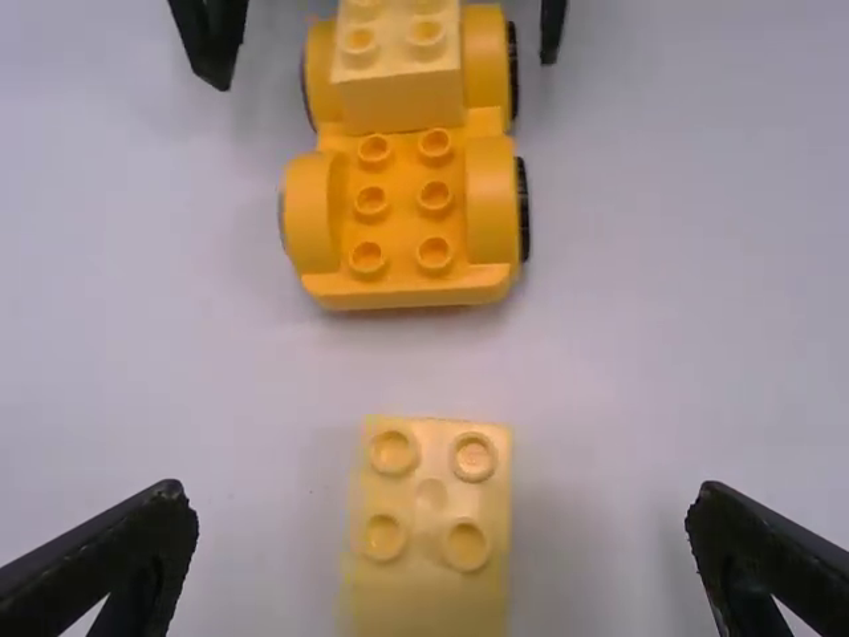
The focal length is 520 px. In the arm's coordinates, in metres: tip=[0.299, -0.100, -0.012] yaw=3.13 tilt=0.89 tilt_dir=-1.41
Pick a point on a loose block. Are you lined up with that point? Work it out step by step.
Loose block: pixel (431, 532)
Going straight down, the gripper lands at: (446, 513)
Gap right in the image ≈ -0.003 m
Gap up in the image ≈ -0.004 m
Image right, in the arm's axes = (cos(yaw), sin(yaw)) = (cos(3.13), sin(3.13)) = (-1.000, 0.012)
Image up, in the arm's axes = (-sin(yaw), cos(yaw)) = (-0.012, -1.000)
Move = gap right * image right + gap up * image up = -0.003 * (-1.000, 0.012) + (-0.004) * (-0.012, -1.000) = (0.003, 0.004) m
Goal = tip + move = (0.299, -0.100) + (0.003, 0.004) = (0.302, -0.096) m
Length of the move = sqrt(0.003^2 + 0.004^2) = 0.005 m
Lined up (within 0.02 m)? 0.005 < 0.02, so yes
